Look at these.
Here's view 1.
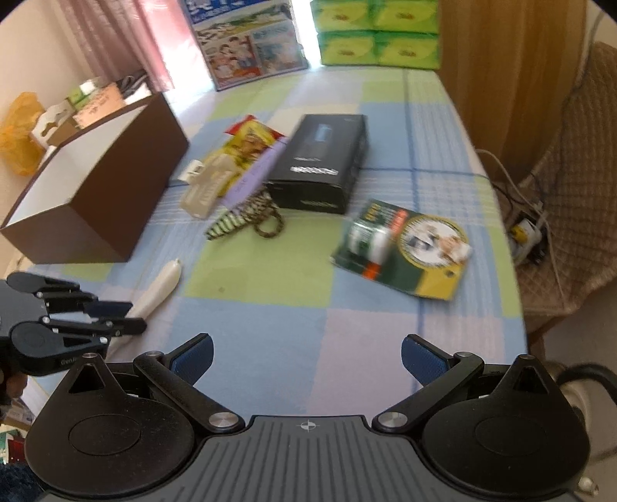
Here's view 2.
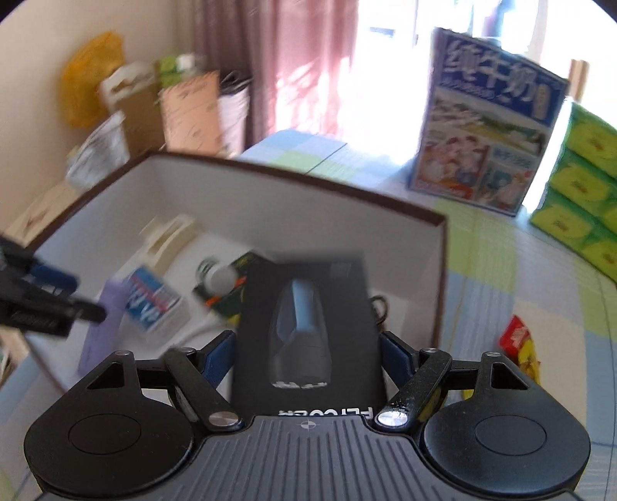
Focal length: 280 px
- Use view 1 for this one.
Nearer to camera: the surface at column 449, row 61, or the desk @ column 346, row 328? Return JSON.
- {"answer": "desk @ column 346, row 328"}
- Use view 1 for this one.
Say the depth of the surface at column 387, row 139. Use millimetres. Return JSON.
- {"answer_mm": 348}
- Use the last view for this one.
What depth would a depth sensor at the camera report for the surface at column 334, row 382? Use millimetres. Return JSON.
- {"answer_mm": 116}
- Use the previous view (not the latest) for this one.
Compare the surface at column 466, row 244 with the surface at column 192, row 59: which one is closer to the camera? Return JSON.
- {"answer": "surface at column 466, row 244"}
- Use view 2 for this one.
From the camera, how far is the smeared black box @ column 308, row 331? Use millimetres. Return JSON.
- {"answer_mm": 130}
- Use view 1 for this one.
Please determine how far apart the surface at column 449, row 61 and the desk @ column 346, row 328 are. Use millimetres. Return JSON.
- {"answer_mm": 703}
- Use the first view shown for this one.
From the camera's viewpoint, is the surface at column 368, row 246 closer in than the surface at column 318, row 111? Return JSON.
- {"answer": true}
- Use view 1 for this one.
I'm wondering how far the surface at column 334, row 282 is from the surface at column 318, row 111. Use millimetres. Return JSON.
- {"answer_mm": 315}
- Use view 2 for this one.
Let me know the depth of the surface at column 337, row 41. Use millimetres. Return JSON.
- {"answer_mm": 1060}
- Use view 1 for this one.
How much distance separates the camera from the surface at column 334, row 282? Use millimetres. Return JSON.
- {"answer_mm": 253}
